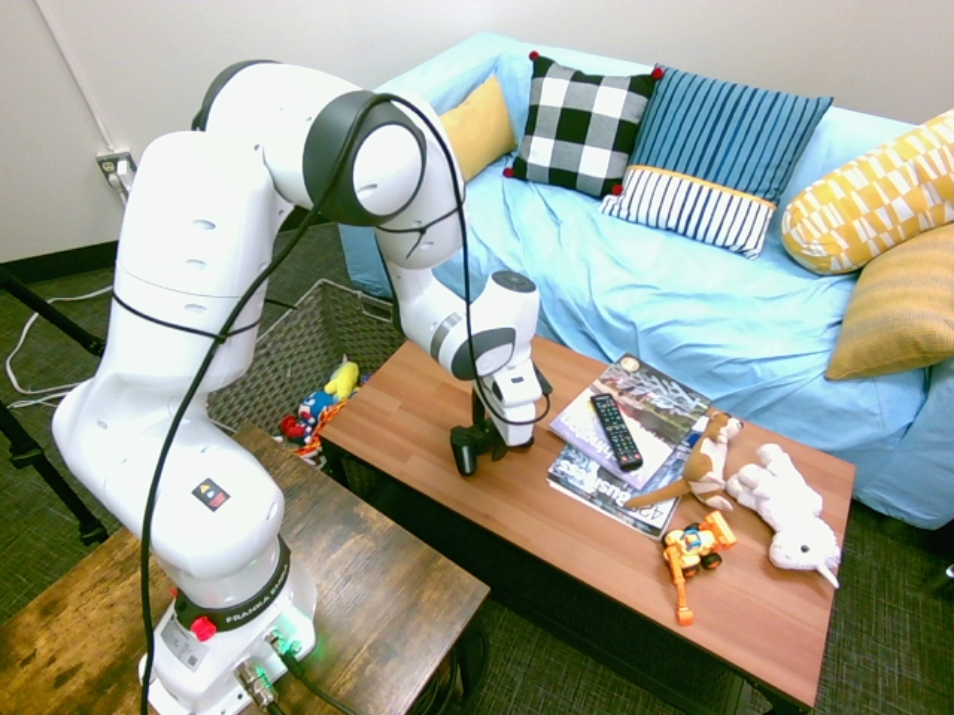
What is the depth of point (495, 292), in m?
0.869
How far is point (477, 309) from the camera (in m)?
0.864
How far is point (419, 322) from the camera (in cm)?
88.2
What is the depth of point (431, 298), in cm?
88.7
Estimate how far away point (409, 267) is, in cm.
69.2
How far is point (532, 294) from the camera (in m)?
0.880
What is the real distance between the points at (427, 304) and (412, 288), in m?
0.048
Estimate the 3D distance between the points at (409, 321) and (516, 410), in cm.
21.7
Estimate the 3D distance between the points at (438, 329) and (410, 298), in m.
0.060
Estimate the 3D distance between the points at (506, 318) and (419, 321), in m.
0.126
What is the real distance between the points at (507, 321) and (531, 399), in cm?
14.8
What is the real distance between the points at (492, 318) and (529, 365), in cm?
14.3
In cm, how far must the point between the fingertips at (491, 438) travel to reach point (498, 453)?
5.4
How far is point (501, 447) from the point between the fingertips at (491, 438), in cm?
6.5
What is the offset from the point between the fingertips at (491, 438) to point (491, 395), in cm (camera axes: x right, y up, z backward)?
-0.2, 8.5, 9.1
